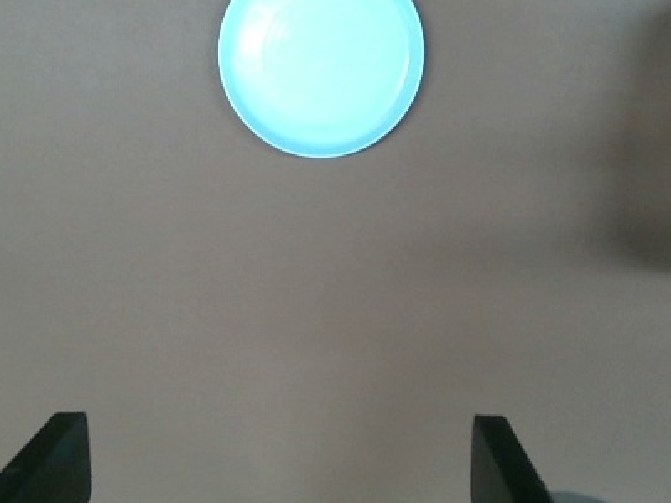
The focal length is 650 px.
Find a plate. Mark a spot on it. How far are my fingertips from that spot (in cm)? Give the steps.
Where the fingertips would meet: pixel (279, 452), depth: about 16.4 cm
Plate: pixel (321, 39), depth: about 58.8 cm
Ahead = object depth - fingertip depth = 58.8 - 16.4 = 42.4 cm
Right of the fingertips: about 1.1 cm
Down from the fingertips: about -21.4 cm
Straight-line distance = sqrt(ahead^2 + right^2 + down^2) = sqrt(42.4^2 + 1.1^2 + (-21.4)^2) = 47.5 cm
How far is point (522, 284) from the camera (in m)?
0.63
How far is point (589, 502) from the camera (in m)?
0.68
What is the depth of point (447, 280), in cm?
63.6
